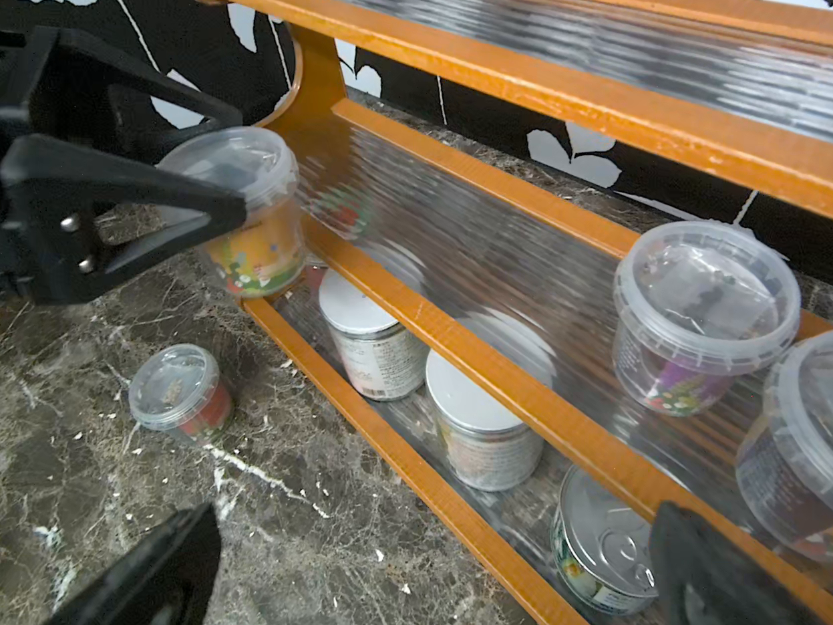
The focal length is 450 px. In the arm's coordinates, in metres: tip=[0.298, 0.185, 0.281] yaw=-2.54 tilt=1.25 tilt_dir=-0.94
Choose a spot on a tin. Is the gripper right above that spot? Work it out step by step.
Tin: at (605, 551)
Where the gripper would land: below the picture
Gap right in the picture ≈ 0.082 m
Gap up in the picture ≈ 0.043 m
Picture right, in the arm's axes = (cos(yaw), sin(yaw)) = (cos(-2.54), sin(-2.54)) = (-0.824, -0.566)
Picture up, in the arm's axes = (-sin(yaw), cos(yaw)) = (0.566, -0.824)
Move = gap right × picture right + gap up × picture up = 0.082 × (-0.824, -0.566) + 0.043 × (0.566, -0.824) = (-0.043, -0.082) m
New position = tip + move = (0.298, 0.185) + (-0.043, -0.082) = (0.255, 0.103) m
Distance to move = √((-0.043)² + (-0.082)²) = 0.093 m
Lined up (within 0.02 m)? 0.093 ≥ 0.02, so no
